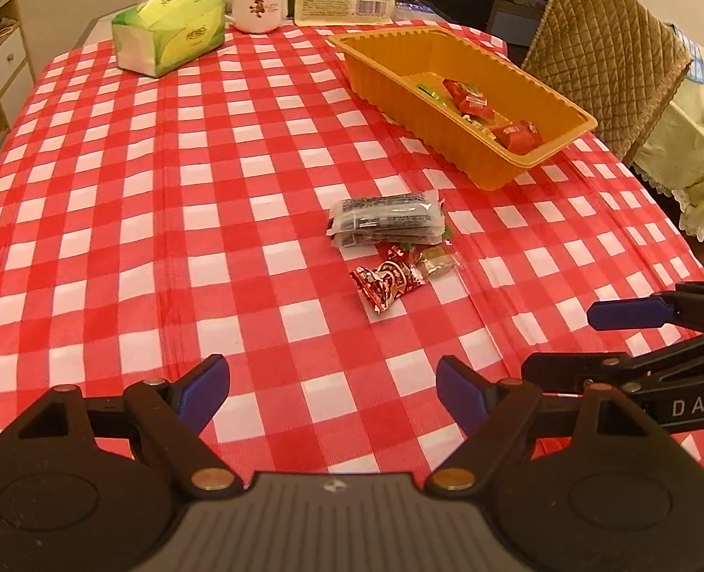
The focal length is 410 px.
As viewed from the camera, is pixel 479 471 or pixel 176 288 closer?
pixel 479 471

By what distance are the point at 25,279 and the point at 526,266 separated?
418 mm

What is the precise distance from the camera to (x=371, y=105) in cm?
44.0

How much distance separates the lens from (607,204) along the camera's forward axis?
40.3cm

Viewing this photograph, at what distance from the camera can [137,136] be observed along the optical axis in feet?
1.194

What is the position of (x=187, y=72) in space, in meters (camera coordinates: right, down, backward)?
(-0.212, -0.275, -0.450)

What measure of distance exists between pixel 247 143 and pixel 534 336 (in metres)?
0.312

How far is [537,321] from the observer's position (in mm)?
299

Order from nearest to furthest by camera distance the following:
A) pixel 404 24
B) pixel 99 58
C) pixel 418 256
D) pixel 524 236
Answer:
pixel 418 256, pixel 524 236, pixel 99 58, pixel 404 24

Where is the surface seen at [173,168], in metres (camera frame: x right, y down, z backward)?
(-0.164, -0.106, -0.341)

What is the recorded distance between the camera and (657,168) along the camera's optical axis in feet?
5.068

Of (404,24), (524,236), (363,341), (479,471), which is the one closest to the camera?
(479,471)

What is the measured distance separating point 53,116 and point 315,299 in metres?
0.415

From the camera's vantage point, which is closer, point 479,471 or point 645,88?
point 479,471

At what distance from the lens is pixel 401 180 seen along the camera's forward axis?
0.370 metres

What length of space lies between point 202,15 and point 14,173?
31.9 cm

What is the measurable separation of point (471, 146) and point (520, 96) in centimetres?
18.9

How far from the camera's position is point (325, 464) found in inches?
8.67

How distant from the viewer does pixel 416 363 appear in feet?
0.875

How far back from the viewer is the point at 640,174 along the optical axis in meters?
1.663

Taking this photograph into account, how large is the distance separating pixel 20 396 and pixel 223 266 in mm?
180

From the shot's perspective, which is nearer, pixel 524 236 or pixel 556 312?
pixel 556 312

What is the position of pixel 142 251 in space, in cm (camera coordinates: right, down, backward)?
(-15.9, -2.5, -28.4)
